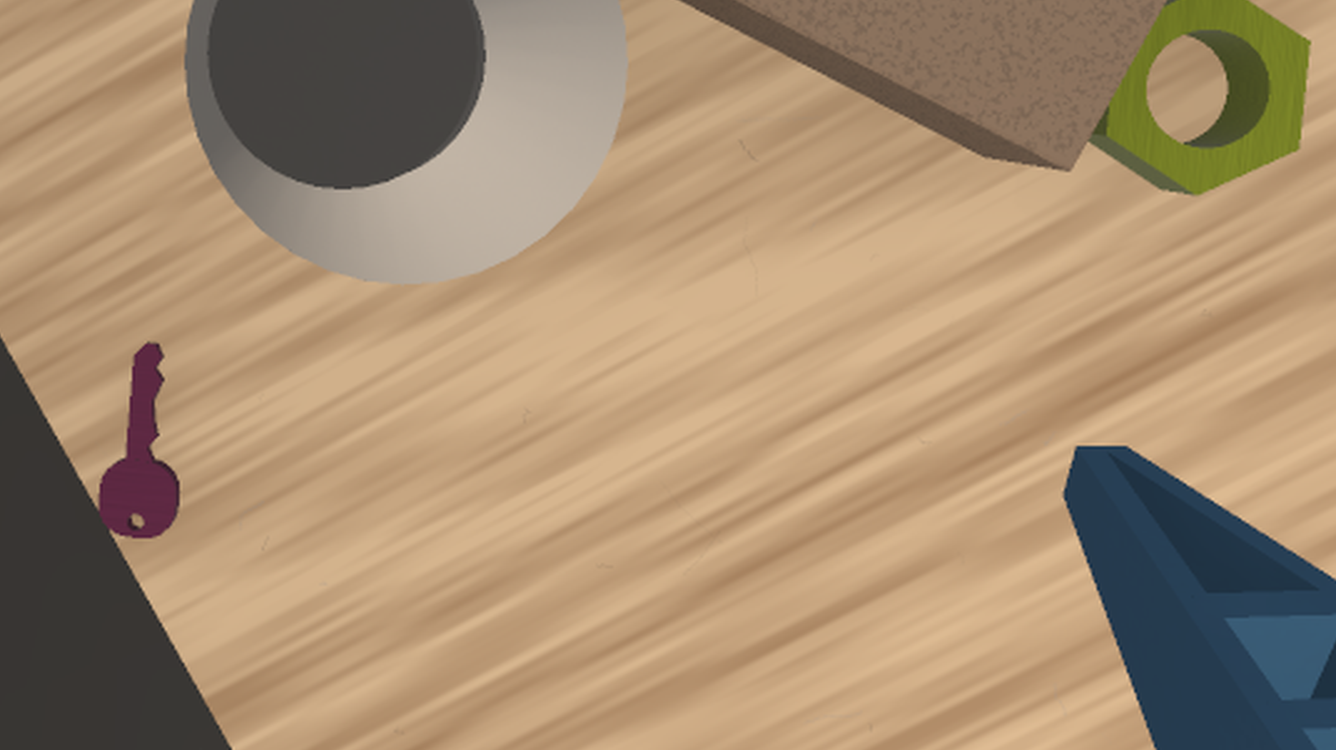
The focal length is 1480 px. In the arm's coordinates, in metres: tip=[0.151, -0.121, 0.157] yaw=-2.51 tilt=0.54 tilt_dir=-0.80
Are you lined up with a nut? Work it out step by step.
Nut: pixel (1250, 103)
Spot straight below the gripper: (515, 217)
Gap right in the image: about 0.157 m
Gap up in the image: about 0.021 m
Image right, in the arm's axes = (cos(yaw), sin(yaw)) = (cos(-2.51), sin(-2.51)) = (-0.807, -0.590)
Image up, in the arm's axes = (-sin(yaw), cos(yaw)) = (0.590, -0.807)
Move = gap right * image right + gap up * image up = 0.157 * (-0.807, -0.590) + 0.021 * (0.590, -0.807) = (-0.114, -0.110) m
Target = tip + move = (0.151, -0.121) + (-0.114, -0.110) = (0.037, -0.231) m
Length of the move = sqrt((-0.114)^2 + (-0.110)^2) = 0.158 m
Lined up (within 0.02 m)? 0.158 >= 0.02, so no
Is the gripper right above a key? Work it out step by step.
Key: pixel (140, 467)
Spot straight below the gripper: (515, 217)
Gap right in the image: about -0.089 m
Gap up in the image: about -0.057 m
Image right, in the arm's axes = (cos(yaw), sin(yaw)) = (cos(-2.51), sin(-2.51)) = (-0.807, -0.590)
Image up, in the arm's axes = (-sin(yaw), cos(yaw)) = (0.590, -0.807)
Move = gap right * image right + gap up * image up = -0.089 * (-0.807, -0.590) + (-0.057) * (0.590, -0.807) = (0.038, 0.099) m
Target = tip + move = (0.151, -0.121) + (0.038, 0.099) = (0.189, -0.022) m
Length of the move = sqrt(0.038^2 + 0.099^2) = 0.106 m
Lined up (within 0.02 m)? 0.106 >= 0.02, so no
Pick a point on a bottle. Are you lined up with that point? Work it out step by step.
Bottle: pixel (402, 61)
Spot straight below the gripper: (515, 217)
Gap right in the image: about -0.001 m
Gap up in the image: about 0.032 m
Image right, in the arm's axes = (cos(yaw), sin(yaw)) = (cos(-2.51), sin(-2.51)) = (-0.807, -0.590)
Image up, in the arm's axes = (-sin(yaw), cos(yaw)) = (0.590, -0.807)
Move = gap right * image right + gap up * image up = -0.001 * (-0.807, -0.590) + 0.032 * (0.590, -0.807) = (0.020, -0.025) m
Target = tip + move = (0.151, -0.121) + (0.020, -0.025) = (0.171, -0.146) m
Length of the move = sqrt(0.020^2 + (-0.025)^2) = 0.032 m
Lined up (within 0.02 m)? 0.032 >= 0.02, so no
